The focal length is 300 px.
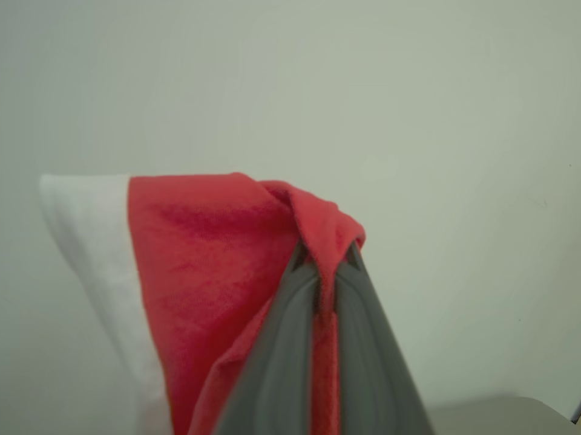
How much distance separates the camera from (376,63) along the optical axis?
354 millimetres

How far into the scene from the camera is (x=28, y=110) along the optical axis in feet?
0.916

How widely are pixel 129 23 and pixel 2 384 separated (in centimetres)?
43.7

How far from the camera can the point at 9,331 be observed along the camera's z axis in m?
0.342

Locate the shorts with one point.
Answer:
(195, 253)

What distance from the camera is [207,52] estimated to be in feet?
0.993

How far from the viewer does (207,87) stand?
315 mm

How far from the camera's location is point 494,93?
0.433 metres

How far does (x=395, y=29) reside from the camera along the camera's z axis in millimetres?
344

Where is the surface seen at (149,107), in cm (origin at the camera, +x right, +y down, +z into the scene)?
(-14.1, -11.1, 30.7)

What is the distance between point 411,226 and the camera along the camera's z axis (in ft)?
1.510

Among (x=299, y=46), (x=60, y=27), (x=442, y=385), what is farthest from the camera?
(x=442, y=385)

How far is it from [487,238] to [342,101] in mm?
395

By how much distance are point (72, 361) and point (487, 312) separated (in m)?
0.726

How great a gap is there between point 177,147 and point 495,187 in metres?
0.510

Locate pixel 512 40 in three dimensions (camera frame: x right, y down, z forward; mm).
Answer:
(334, -267, 414)

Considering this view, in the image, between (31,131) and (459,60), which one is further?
(459,60)

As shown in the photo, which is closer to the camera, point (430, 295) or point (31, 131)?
point (31, 131)
